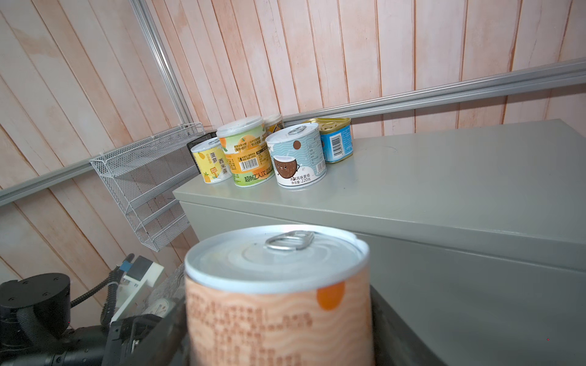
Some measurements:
The image puts the point at (88,156) at a depth of sixty-one centimetres.
Ranking the point at (444,44) and the point at (404,287) by depth, the farther comes out as the point at (444,44).
The depth of the point at (374,279) is twenty-two centimetres.
The depth of the point at (222,108) is seventy-four centimetres.
The camera is separated from the point at (46,324) by twenty-four centimetres.
